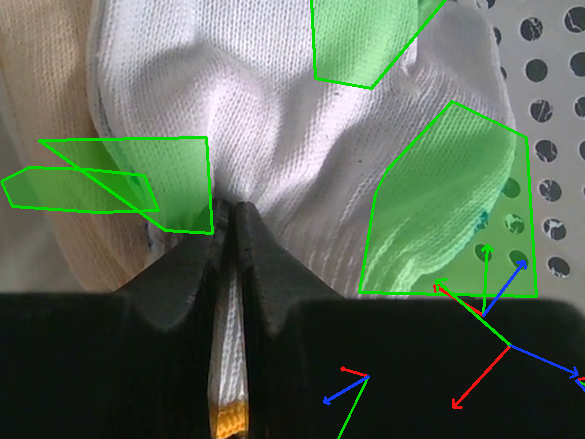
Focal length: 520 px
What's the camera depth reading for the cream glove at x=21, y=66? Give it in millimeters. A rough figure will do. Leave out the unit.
130

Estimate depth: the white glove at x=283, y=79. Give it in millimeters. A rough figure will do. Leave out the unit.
144

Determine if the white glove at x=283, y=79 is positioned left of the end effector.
No

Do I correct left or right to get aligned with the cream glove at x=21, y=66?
left

